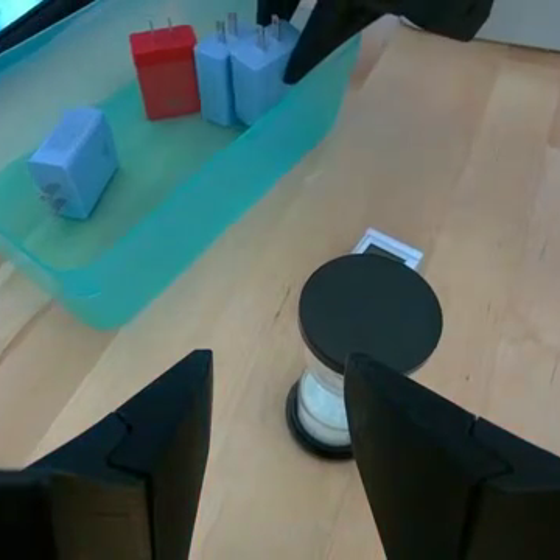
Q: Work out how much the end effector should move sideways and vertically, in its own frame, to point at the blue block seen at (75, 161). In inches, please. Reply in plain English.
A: Aligning the claw with the blue block seen at (75, 161) in gripper coordinates takes 4.1 inches to the left and 0.9 inches up.
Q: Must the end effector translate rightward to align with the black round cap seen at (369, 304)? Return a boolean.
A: true
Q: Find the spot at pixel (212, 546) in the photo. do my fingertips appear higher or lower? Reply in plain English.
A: The fingertips are higher in the photo.
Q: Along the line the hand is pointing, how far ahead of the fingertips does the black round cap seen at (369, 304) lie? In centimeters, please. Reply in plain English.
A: Looking down the gripper's axis, the fingertips are behind the black round cap seen at (369, 304) by 5.7 centimeters.
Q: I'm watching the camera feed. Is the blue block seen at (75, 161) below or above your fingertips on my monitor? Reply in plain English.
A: In the 2D image, the blue block seen at (75, 161) is above the fingertips.
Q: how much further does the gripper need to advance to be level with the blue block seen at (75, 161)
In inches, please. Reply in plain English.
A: Depth-wise, along the approach, the blue block seen at (75, 161) lies in front of the fingers by 8.3 inches.
